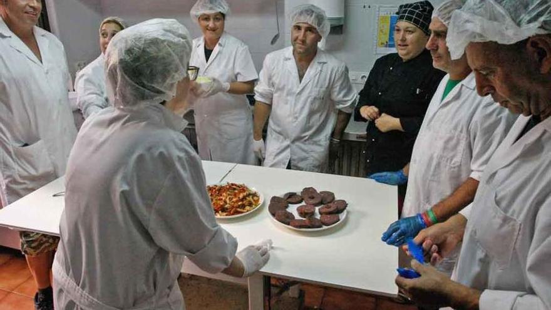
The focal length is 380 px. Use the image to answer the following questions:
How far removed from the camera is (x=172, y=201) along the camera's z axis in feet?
3.24

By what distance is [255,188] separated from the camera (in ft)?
6.15

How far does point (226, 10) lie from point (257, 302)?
2.04 m

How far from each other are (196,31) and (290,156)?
1.68 meters

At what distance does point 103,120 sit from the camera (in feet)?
3.41

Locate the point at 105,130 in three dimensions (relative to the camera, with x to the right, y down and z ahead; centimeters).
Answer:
(-45, -6, 102)

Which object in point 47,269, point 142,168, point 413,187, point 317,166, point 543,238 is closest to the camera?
point 543,238

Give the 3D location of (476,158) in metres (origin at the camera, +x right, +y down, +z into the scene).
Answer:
(0.78, 0.01, 1.48)

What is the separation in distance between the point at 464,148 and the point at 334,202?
57cm

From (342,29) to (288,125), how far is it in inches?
39.2

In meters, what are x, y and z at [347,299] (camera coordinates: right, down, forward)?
(0.45, 0.90, 2.40)

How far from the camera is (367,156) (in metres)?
2.43

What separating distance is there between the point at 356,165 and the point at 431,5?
1.51 m

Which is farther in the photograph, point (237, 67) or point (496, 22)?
point (237, 67)

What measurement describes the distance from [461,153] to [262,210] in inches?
33.8

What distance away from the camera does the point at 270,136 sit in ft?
8.78

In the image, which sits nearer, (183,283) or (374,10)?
(183,283)

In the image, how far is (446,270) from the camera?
5.34ft

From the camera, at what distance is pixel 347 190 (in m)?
1.85

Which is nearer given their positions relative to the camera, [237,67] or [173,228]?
[173,228]

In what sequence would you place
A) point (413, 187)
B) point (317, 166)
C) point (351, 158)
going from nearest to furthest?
1. point (413, 187)
2. point (317, 166)
3. point (351, 158)

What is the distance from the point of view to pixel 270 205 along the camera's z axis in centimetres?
165

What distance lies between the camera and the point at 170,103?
1.11 meters
